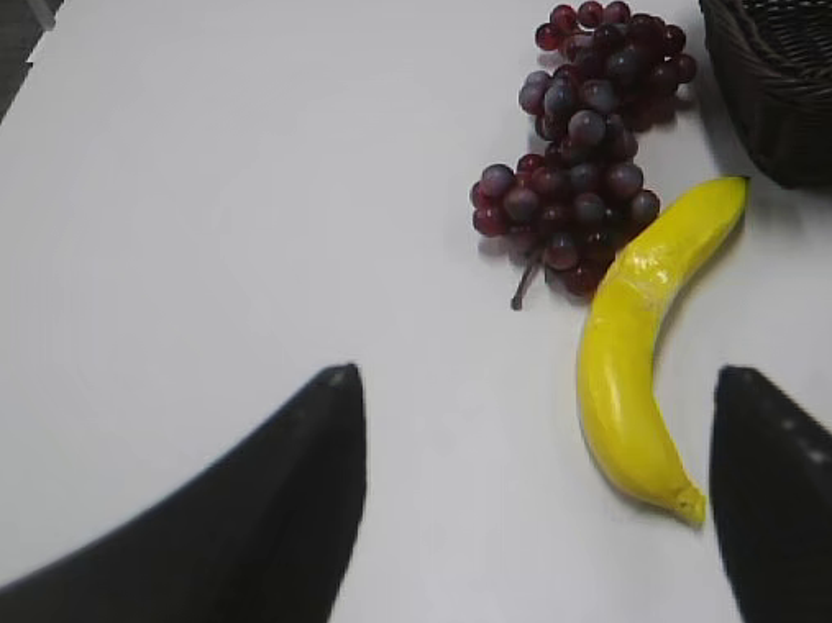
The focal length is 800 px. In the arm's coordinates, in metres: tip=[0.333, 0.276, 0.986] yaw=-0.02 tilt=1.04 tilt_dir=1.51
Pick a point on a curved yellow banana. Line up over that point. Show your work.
Curved yellow banana: at (642, 345)
Going straight down, the gripper lands: below the image
Error right in the image ≈ 0.064 m
Error up in the image ≈ 0.125 m
Image right, in the arm's axes = (cos(yaw), sin(yaw)) = (cos(-0.02), sin(-0.02)) = (1.000, -0.020)
Image up, in the arm's axes = (-sin(yaw), cos(yaw)) = (0.020, 1.000)
Move = error right × image right + error up × image up = 0.064 × (1.000, -0.020) + 0.125 × (0.020, 1.000) = (0.067, 0.124) m
New position = tip + move = (0.333, 0.276) + (0.067, 0.124) = (0.400, 0.400) m
Distance to move = √(0.067² + 0.124²) = 0.141 m
Lined up already (within 0.02 m)? 0.141 ≥ 0.02, so no
